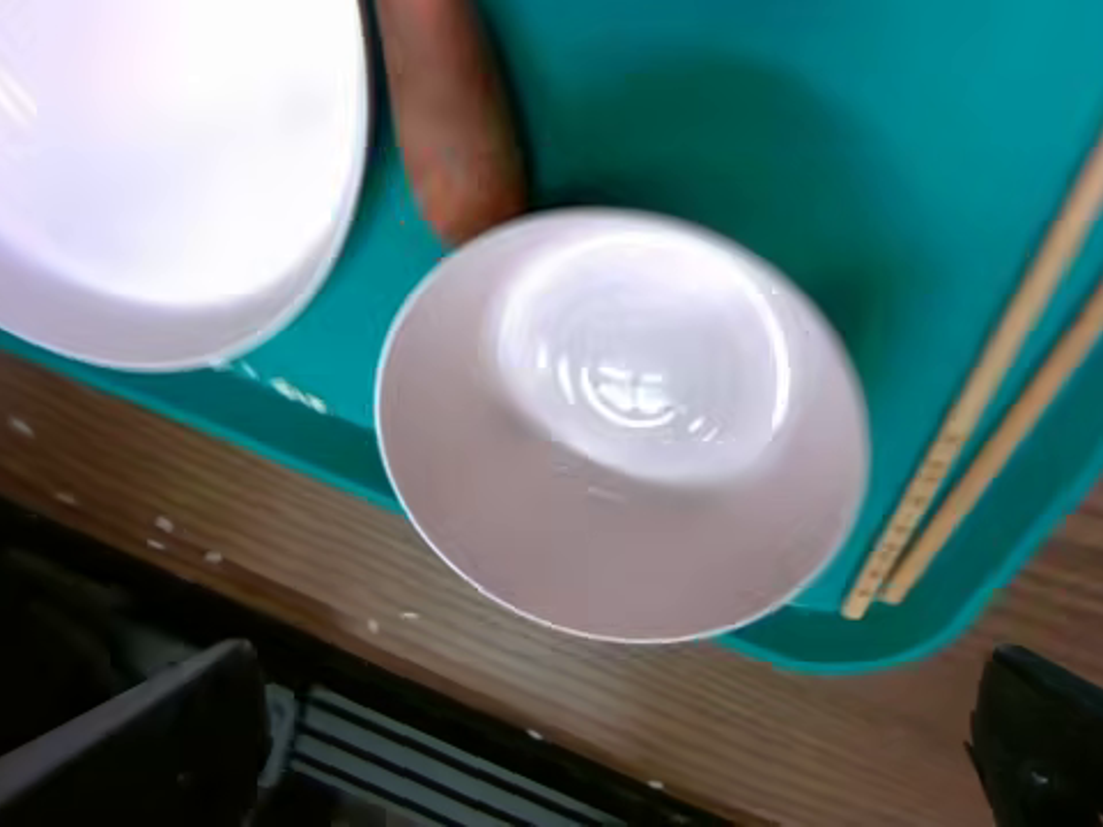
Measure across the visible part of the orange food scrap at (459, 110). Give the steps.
Actual size: about 2.7 cm
Edges: (399, 127), (507, 98)
Size in the image = sqrt((507 - 399)^2 + (127 - 98)^2) = 112 px
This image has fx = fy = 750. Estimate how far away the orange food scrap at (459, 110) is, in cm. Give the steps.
Distance = focal length * actual size / size in the image = 750 * 2.7 / 112 = 18.1 cm
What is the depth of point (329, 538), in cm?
27.8
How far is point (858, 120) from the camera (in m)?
0.180
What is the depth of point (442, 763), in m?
0.297
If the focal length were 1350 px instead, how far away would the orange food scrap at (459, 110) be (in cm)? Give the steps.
Distance = focal length * actual size / size in the image = 1350 * 2.7 / 112 = 32.5 cm
